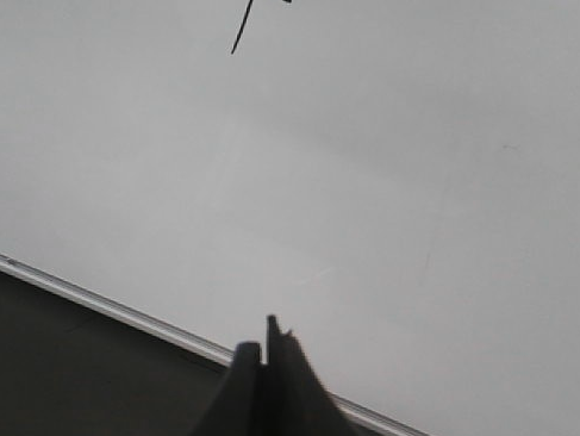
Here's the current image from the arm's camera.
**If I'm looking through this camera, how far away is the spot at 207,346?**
51.8cm.

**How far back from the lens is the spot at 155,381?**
120.1cm.

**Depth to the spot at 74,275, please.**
53.2cm.

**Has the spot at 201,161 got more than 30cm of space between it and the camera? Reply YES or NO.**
YES.

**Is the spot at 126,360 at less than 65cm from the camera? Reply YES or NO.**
NO.

